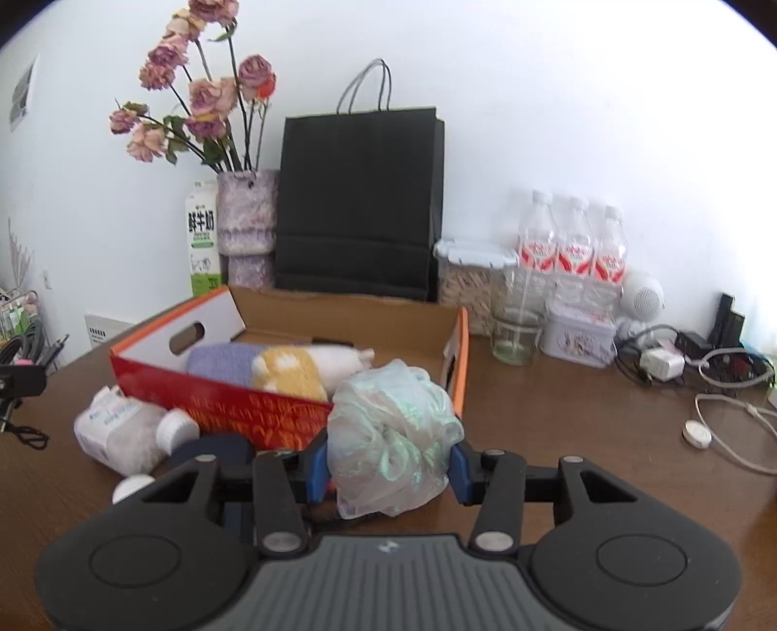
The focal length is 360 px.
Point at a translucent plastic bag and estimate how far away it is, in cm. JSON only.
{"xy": [395, 428], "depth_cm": 12.1}
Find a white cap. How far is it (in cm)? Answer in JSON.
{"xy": [176, 428], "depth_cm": 24.9}
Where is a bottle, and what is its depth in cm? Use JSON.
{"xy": [602, 294], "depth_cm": 50.5}
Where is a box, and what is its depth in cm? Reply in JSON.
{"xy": [427, 336], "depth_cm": 45.1}
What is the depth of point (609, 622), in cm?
3.2
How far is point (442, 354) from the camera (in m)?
0.457
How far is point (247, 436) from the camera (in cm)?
27.3
